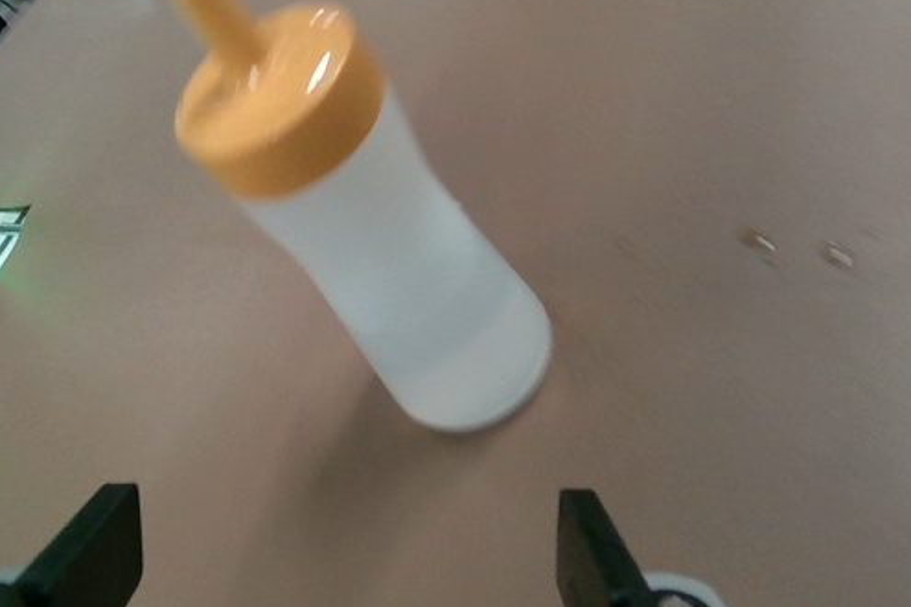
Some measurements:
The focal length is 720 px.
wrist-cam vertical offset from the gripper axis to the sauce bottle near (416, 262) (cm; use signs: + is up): 5.2
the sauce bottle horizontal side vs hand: right
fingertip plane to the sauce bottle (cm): 2.7
